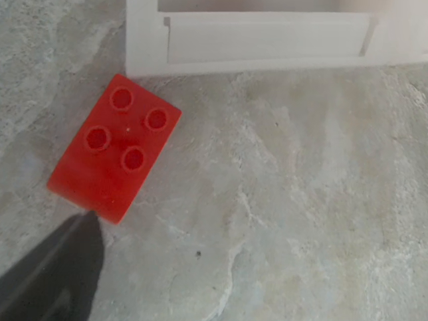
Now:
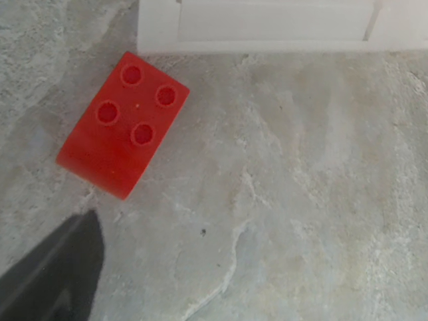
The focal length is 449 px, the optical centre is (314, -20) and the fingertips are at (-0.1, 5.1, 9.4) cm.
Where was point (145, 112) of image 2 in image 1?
[136, 136]
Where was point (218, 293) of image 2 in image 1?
[214, 316]
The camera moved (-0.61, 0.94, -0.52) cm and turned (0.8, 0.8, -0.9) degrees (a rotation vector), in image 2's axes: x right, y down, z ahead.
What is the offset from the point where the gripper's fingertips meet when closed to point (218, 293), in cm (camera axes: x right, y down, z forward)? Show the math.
In image 1: (214, 316)
Lens distortion: small
Corrected for the turn = (214, 316) rotated by (-0.8, -0.8, 0.9) degrees = (201, 325)
Shift in y = 325 - 293 = 32 px
Pixels from centre = 325 - (-20) = 345 px
Depth = (focal length × move down - pixels from centre × move ahead) / shift = (449 × 0.94 - 345 × (-0.52)) / 32 = (422.06 - (-179.4)) / 32 = 601.46 / 32 = 18.8 cm
Right of the camera ≈ -4.0 cm
Down from the camera ≈ 12.3 cm
Offset = (right, down, depth) - fingertips = (-4.0, 12.3, 18.8) - (-0.1, 5.1, 9.4) = (-3.9, 7.2, 9.4) cm
Is that point where the fingertips would close? no
